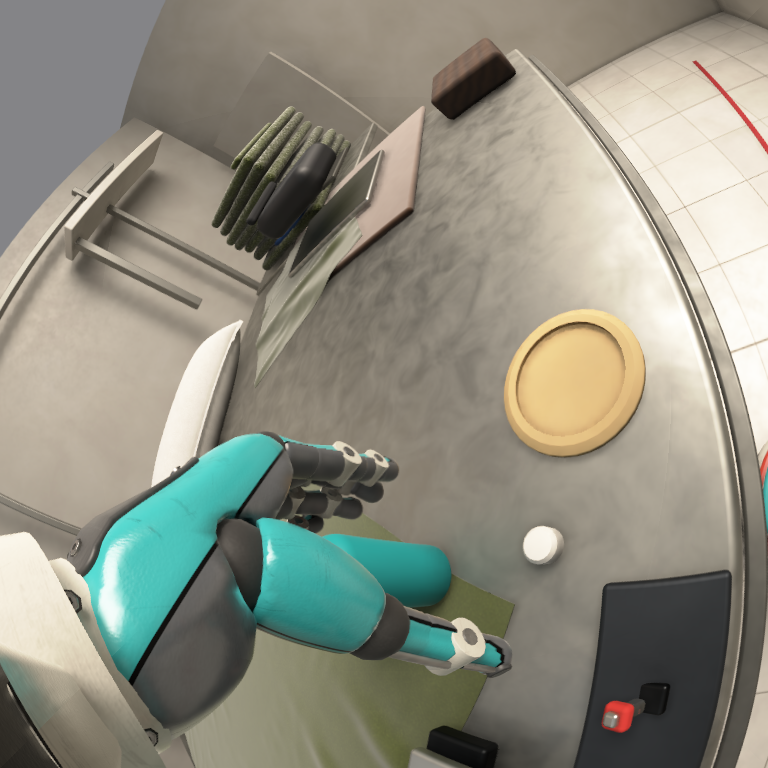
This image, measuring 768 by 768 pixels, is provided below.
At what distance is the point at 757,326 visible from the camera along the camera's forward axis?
2.064ft

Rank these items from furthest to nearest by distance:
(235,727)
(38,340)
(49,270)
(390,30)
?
(390,30), (49,270), (38,340), (235,727)

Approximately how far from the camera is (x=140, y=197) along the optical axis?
1881mm

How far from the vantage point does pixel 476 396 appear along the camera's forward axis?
1.225 feet

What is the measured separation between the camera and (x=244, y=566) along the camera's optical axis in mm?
48

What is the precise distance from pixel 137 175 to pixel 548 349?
2.657 metres

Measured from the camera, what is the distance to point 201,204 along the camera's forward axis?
2204 mm

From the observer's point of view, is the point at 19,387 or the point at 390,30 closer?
the point at 19,387

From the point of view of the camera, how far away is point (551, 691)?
0.184m

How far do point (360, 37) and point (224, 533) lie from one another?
271.8 centimetres

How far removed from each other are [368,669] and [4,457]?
1992 millimetres

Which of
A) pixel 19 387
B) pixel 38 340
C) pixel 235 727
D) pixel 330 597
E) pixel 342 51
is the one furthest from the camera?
pixel 342 51

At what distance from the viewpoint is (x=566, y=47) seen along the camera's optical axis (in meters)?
1.402

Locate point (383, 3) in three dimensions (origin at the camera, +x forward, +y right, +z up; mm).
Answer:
(1358, -3, 2311)

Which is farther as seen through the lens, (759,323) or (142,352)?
(142,352)

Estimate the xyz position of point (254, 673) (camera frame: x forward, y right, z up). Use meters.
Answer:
(0.470, -0.226, -0.505)

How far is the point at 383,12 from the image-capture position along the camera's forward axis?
1417 mm

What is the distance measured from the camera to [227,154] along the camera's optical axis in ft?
8.079

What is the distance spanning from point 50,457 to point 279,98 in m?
2.536

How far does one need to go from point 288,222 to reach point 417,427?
819 millimetres

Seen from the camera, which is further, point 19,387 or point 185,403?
point 19,387

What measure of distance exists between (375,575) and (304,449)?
200 millimetres

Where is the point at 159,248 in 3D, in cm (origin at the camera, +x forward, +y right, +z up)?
(193.0, -143.9, 86.8)
